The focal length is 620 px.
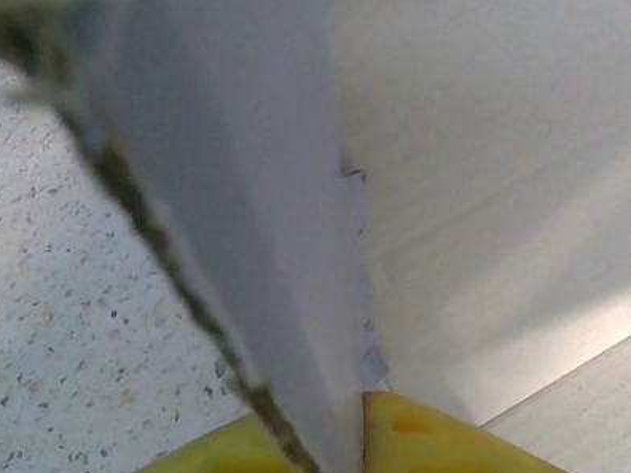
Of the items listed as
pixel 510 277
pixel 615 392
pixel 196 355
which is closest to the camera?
pixel 510 277

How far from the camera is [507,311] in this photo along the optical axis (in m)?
0.114

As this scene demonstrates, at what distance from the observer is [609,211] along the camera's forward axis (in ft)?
0.347

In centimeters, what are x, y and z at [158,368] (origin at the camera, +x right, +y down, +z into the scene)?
(-4.2, 3.5, 17.1)

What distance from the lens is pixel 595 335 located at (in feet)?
0.425

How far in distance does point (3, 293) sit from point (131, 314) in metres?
0.051

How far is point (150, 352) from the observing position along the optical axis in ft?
0.573

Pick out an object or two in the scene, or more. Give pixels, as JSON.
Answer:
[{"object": "raised wall", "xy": [255, 163]}]

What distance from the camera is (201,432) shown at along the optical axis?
0.156 meters

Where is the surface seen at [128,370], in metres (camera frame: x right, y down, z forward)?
(-0.051, 0.036, 0.173)

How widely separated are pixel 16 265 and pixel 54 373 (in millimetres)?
49

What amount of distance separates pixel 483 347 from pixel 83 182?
0.163 metres

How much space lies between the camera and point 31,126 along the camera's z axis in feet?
0.836

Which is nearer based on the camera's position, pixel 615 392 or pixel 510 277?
pixel 510 277

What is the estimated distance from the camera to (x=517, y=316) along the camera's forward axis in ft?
0.379

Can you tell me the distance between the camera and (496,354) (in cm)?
12.1

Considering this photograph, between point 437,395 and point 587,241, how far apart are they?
0.136ft
